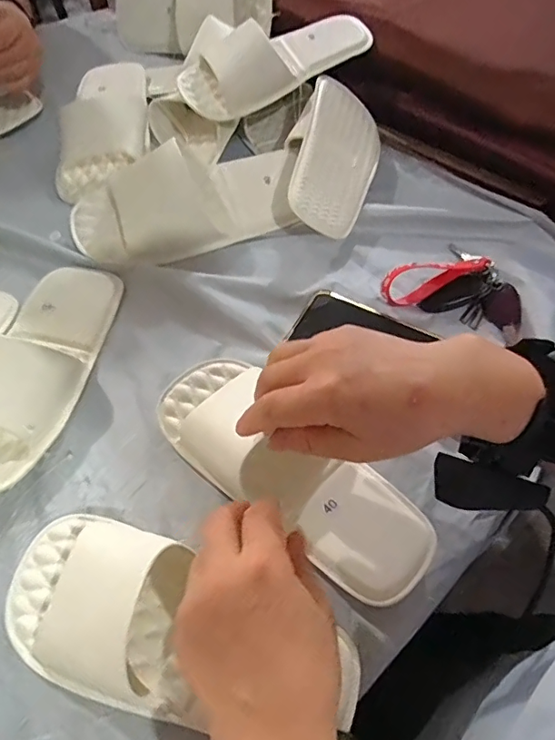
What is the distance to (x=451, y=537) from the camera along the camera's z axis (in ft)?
1.198

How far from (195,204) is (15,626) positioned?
0.379m

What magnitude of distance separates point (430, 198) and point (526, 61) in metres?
0.550

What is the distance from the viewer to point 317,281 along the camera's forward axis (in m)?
0.499

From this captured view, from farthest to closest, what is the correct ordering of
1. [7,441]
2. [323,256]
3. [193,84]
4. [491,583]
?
[491,583] → [193,84] → [323,256] → [7,441]

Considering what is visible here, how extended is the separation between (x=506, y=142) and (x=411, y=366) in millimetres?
385

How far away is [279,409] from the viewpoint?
279 mm

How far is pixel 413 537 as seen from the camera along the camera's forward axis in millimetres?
349

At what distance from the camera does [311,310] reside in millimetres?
471

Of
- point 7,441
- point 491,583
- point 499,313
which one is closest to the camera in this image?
point 7,441

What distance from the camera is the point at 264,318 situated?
0.473m

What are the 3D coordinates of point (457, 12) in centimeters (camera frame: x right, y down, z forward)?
(31.3, -62.4, 89.1)

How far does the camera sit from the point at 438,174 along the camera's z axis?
581 mm

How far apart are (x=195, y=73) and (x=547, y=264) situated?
1.432 ft

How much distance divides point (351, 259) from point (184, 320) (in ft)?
0.589

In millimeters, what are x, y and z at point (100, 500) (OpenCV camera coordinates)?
(-133, 98, 383)

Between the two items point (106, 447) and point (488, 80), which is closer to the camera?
point (106, 447)

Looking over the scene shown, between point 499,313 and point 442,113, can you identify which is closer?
point 499,313

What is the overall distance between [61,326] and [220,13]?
50.9 cm

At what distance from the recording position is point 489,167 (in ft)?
1.906

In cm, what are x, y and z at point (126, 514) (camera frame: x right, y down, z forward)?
(-11.1, 10.6, 37.5)

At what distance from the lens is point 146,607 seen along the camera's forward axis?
332 mm

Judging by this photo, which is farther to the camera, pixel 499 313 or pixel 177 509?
pixel 499 313
